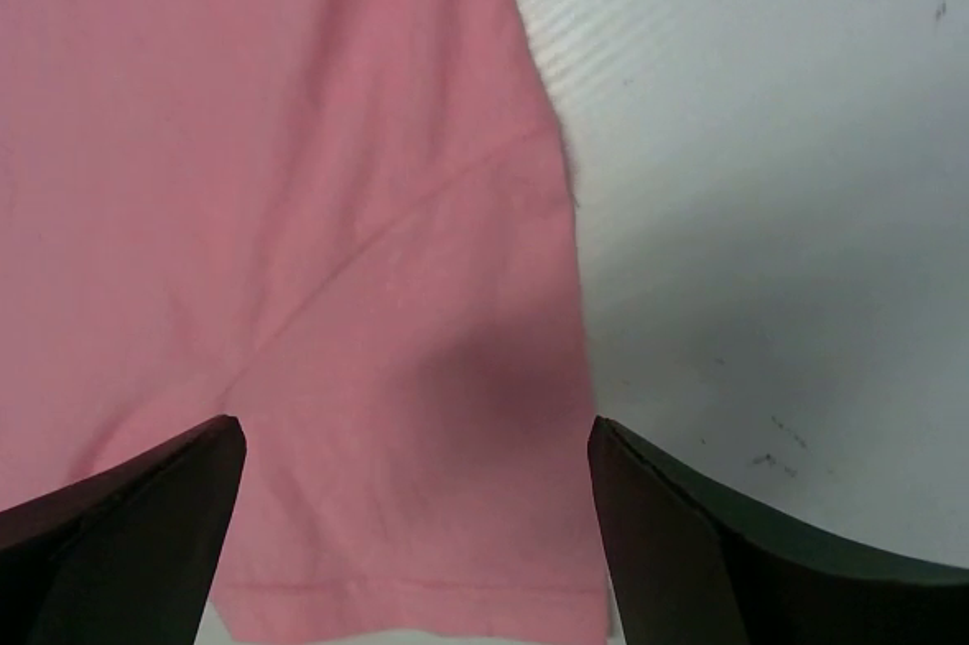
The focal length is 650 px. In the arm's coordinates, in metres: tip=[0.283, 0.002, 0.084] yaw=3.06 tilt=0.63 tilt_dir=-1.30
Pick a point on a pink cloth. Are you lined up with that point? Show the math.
Pink cloth: at (257, 188)
Where the gripper would land if lowered straight down: (479, 348)
Gap right in the picture ≈ -0.077 m
Gap up in the picture ≈ 0.051 m
Picture right, in the arm's axes = (cos(yaw), sin(yaw)) = (cos(3.06), sin(3.06)) = (-0.997, 0.082)
Picture up, in the arm's axes = (-sin(yaw), cos(yaw)) = (-0.082, -0.997)
Move = gap right × picture right + gap up × picture up = -0.077 × (-0.997, 0.082) + 0.051 × (-0.082, -0.997) = (0.073, -0.057) m
New position = tip + move = (0.283, 0.002) + (0.073, -0.057) = (0.356, -0.055) m
Length of the move = √(0.073² + (-0.057)²) = 0.093 m
Lined up (within 0.02 m)? 0.093 ≥ 0.02, so no
